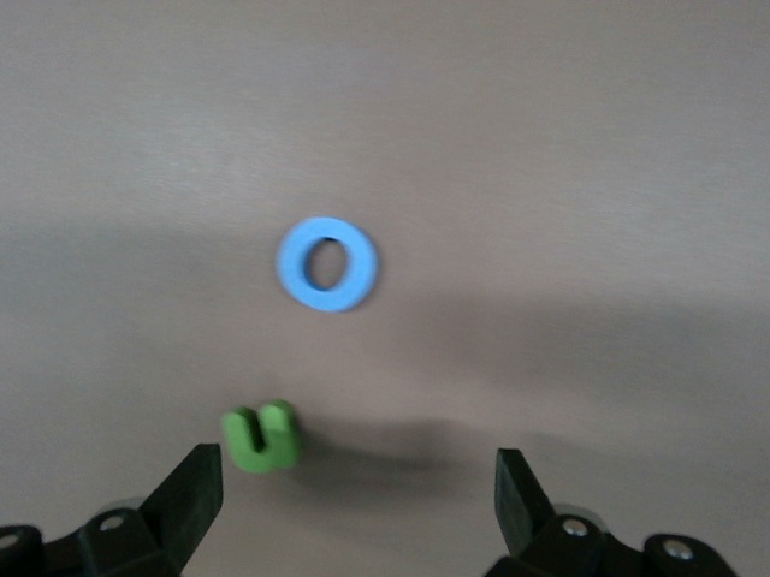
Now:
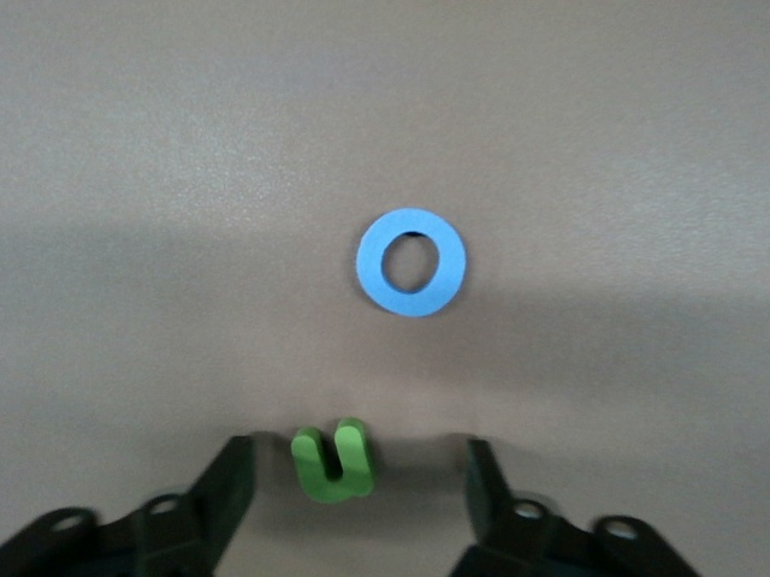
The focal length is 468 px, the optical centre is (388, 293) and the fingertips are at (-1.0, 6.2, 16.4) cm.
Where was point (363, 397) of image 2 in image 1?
[289, 381]
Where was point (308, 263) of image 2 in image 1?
[239, 263]
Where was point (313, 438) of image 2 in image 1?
[242, 415]
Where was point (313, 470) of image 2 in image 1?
[240, 443]
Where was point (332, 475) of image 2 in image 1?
[259, 448]
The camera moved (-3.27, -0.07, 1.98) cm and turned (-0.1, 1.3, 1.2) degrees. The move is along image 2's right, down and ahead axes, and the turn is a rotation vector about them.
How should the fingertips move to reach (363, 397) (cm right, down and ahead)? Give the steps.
Same point in image 1: (289, 381)
Lens distortion: small
Corrected for the turn = (289, 381) rotated by (0.1, -1.3, -1.2) degrees = (280, 383)
Shift in x = 280 - 363 = -83 px
Pixels from centre = 280 - 388 = -108 px
Depth = (focal length × move right - pixels from centre × move ahead) / shift = (468 × (-3.27) - (-108) × 1.98) / (-83) = (-1530.36 - (-213.84)) / (-83) = -1316.52 / (-83) = 15.9 cm
Right of the camera = (x - centre x) × depth / focal length = (363 - 388) × 15.9 / 468 = -0.8 cm
Down from the camera = (y - centre y) × depth / focal length = (397 - 293) × 15.9 / 468 = 3.5 cm
Offset = (right, down, depth) - fingertips = (-0.8, 3.5, 15.9) - (-1.0, 6.2, 16.4) = (0.2, -2.7, -0.5) cm
Is that point where the fingertips would close? no
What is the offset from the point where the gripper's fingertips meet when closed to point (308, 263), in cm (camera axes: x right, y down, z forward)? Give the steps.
Same point in image 1: (239, 263)
Lens distortion: small
Corrected for the turn = (239, 263) rotated by (0.1, -1.3, -1.2) degrees = (227, 265)
Shift in x = 227 - 308 = -81 px
Pixels from centre = 227 - 388 = -161 px
Depth = (focal length × move right - pixels from centre × move ahead) / shift = (468 × (-3.27) - (-161) × 1.98) / (-81) = (-1530.36 - (-318.78)) / (-81) = -1211.58 / (-81) = 15.0 cm
Right of the camera = (x - centre x) × depth / focal length = (308 - 388) × 15.0 / 468 = -2.6 cm
Down from the camera = (y - centre y) × depth / focal length = (263 - 293) × 15.0 / 468 = -1.0 cm
Offset = (right, down, depth) - fingertips = (-2.6, -1.0, 15.0) - (-1.0, 6.2, 16.4) = (-1.6, -7.2, -1.4) cm
Is that point where the fingertips would close? no
